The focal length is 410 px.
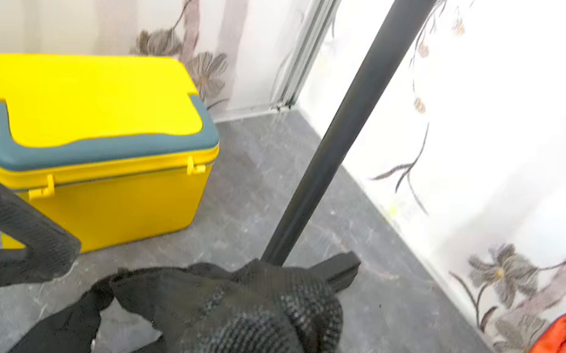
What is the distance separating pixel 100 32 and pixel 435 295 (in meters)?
0.620

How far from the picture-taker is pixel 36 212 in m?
0.142

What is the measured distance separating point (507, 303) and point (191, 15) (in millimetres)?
641

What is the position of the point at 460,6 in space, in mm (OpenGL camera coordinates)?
(265, 236, -592)

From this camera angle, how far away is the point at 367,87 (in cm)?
26.3

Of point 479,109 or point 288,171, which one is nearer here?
point 479,109

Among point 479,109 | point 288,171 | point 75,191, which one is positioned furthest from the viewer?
point 288,171

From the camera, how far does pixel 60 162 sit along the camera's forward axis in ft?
1.239

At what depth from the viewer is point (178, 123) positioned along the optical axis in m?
0.458

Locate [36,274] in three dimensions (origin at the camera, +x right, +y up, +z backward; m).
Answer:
(-0.088, -0.032, -0.153)

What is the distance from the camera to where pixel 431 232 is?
0.705 m

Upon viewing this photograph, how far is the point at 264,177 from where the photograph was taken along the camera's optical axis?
0.690 meters

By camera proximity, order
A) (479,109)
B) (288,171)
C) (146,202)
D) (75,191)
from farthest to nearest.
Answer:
(288,171) → (479,109) → (146,202) → (75,191)

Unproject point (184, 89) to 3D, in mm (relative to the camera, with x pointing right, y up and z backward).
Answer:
(-118, 100, -500)

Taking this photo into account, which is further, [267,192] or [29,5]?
[267,192]

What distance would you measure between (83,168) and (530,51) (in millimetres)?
558

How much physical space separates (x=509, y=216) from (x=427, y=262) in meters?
0.157

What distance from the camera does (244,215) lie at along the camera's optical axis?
2.028 feet

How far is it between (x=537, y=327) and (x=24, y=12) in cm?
79.7

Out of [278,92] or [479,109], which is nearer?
[479,109]

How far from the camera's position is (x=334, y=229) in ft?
2.200

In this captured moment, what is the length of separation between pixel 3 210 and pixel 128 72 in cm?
38.0

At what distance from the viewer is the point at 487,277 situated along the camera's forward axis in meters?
0.646
